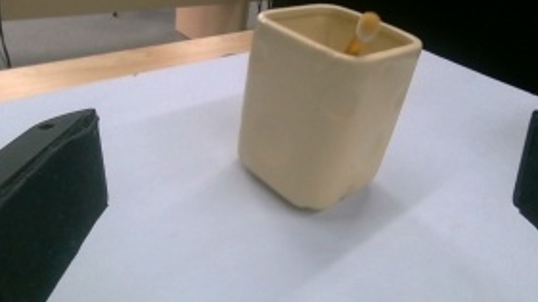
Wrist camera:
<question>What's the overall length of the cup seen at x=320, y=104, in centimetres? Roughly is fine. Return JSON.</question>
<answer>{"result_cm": 14}</answer>
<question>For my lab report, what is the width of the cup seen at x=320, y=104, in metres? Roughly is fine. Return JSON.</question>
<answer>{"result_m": 0.10}</answer>
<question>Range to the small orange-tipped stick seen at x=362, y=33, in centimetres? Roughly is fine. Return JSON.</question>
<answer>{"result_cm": 27}</answer>
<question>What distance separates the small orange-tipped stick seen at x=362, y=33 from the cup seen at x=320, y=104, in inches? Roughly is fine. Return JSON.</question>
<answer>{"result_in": 3}</answer>
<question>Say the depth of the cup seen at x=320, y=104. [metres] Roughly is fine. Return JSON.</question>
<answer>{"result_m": 0.23}</answer>
